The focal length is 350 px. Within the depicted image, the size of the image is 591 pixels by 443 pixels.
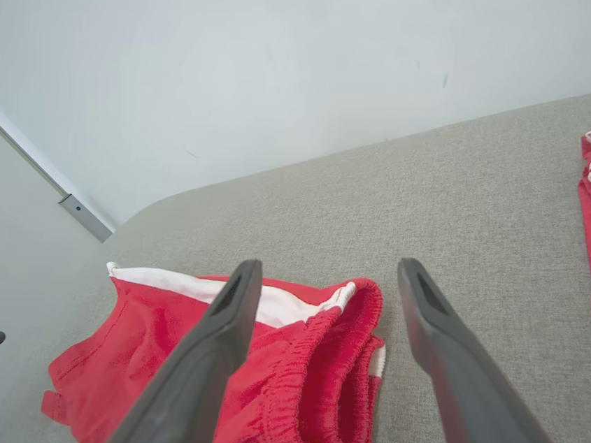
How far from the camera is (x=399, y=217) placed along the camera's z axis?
0.910 ft

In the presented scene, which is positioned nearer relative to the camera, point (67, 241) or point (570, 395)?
point (570, 395)

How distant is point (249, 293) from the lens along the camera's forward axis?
94mm

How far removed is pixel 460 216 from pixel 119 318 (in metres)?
0.320

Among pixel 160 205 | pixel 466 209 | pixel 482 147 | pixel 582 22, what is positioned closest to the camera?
pixel 466 209

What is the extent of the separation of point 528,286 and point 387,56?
17.31 inches

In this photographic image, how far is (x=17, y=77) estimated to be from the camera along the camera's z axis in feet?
2.855

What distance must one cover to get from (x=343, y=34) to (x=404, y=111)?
5.98 inches

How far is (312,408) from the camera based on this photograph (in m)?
0.154

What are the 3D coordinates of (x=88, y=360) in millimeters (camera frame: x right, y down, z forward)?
(-180, 122, 316)

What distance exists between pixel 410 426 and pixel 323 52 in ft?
1.750

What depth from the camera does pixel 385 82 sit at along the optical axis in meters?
0.538

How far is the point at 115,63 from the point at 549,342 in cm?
84.1

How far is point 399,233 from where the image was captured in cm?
26.2

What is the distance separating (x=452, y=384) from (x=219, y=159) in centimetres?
77.6

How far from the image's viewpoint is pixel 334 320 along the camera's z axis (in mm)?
191

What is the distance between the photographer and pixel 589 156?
20.3cm

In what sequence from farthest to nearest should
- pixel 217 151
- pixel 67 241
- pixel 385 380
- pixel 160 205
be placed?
pixel 67 241 → pixel 217 151 → pixel 160 205 → pixel 385 380

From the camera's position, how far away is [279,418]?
5.49 inches

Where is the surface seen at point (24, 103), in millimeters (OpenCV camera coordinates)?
(-673, -293, 925)

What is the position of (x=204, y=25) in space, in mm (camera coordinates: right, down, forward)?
(-150, -328, 600)

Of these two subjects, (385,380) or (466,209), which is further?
(466,209)

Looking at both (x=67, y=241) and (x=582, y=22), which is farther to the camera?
(x=67, y=241)
